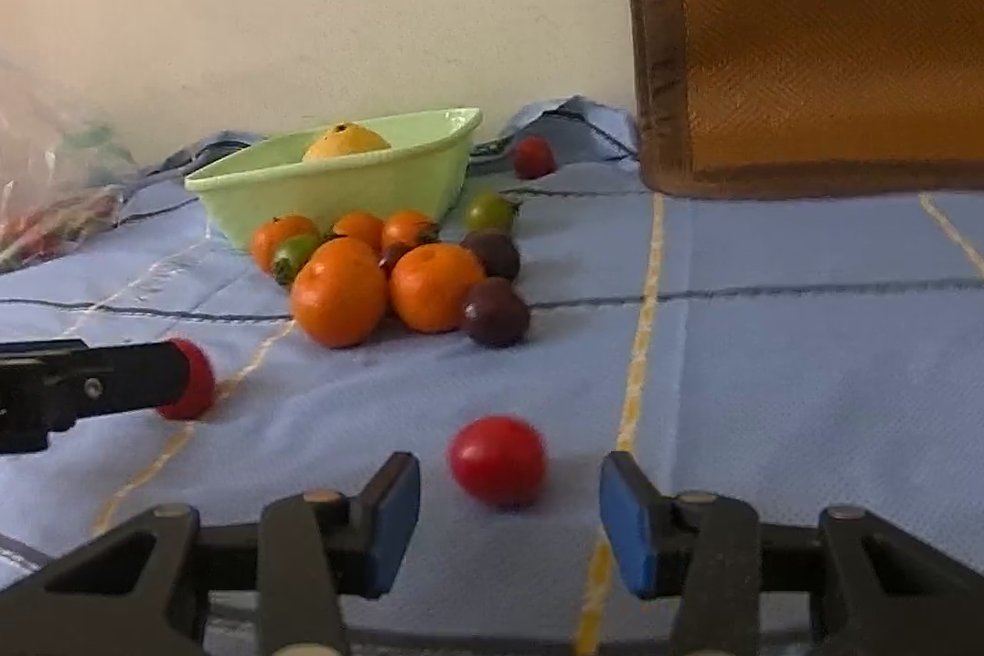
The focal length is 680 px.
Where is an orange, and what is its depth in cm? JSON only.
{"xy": [433, 278], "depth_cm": 26.2}
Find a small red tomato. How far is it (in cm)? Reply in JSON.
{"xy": [495, 456], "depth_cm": 17.2}
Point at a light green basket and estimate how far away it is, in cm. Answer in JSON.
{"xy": [261, 183], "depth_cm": 35.8}
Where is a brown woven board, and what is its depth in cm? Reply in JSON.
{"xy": [845, 22], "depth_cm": 41.5}
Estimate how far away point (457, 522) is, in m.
0.176
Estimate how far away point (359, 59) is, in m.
0.516
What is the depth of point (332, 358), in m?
0.262
